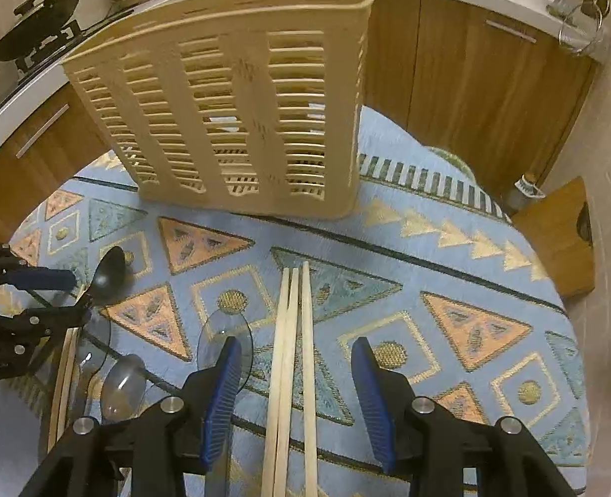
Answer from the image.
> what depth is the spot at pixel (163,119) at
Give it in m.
Approx. 0.161 meters
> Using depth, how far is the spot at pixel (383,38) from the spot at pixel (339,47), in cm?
Approx. 85.0 centimeters
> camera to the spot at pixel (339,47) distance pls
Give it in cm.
Approx. 11.1 centimeters
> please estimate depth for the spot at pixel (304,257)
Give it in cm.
Approx. 20.6 centimeters
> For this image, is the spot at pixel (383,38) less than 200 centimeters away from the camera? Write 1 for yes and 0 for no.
1
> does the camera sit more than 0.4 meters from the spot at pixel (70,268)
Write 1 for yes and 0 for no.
0
